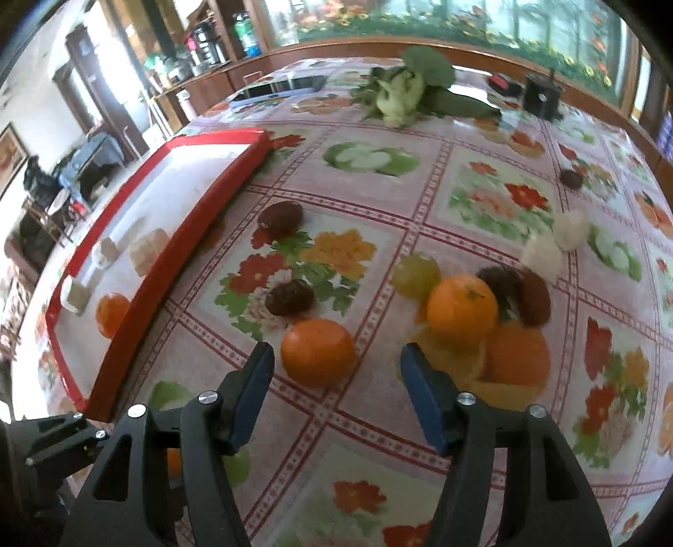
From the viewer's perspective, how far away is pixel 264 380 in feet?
0.336

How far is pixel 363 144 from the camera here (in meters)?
0.217

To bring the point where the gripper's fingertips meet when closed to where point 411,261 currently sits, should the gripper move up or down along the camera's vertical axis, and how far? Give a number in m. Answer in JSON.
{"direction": "up", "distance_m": 0.046}

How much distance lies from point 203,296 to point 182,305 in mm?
20

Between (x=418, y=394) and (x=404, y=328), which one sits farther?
(x=404, y=328)

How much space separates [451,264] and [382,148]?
0.131m

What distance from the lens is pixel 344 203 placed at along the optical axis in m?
0.182

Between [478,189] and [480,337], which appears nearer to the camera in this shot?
[480,337]

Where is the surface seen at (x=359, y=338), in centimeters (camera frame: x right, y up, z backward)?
(1.3, -3.0, -13.2)

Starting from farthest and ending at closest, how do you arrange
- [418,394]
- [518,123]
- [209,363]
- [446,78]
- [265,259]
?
1. [446,78]
2. [518,123]
3. [265,259]
4. [209,363]
5. [418,394]

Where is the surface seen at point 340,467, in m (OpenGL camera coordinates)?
(0.003, -0.089, -0.100)

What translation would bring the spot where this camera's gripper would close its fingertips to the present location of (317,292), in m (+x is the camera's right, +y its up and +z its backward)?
(-0.011, 0.030, -0.021)

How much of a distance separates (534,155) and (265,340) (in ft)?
0.982

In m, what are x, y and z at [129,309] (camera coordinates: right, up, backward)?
(-0.136, -0.019, -0.131)

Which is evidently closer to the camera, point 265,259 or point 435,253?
point 435,253

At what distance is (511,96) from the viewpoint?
0.864 ft

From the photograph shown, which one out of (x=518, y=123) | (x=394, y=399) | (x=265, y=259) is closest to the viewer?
(x=394, y=399)

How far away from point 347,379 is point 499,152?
0.240 m

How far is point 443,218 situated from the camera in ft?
0.526

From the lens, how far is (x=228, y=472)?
103 mm

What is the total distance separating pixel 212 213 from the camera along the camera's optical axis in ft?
0.606

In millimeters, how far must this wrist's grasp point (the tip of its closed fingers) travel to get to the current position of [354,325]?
17

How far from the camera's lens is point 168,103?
1.321m

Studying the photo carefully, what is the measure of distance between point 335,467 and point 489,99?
17.83 inches

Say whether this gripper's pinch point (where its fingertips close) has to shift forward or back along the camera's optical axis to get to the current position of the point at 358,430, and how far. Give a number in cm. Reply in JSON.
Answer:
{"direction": "back", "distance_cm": 2.0}

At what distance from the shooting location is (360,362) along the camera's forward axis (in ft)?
0.413

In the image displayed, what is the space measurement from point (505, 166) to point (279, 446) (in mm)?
271
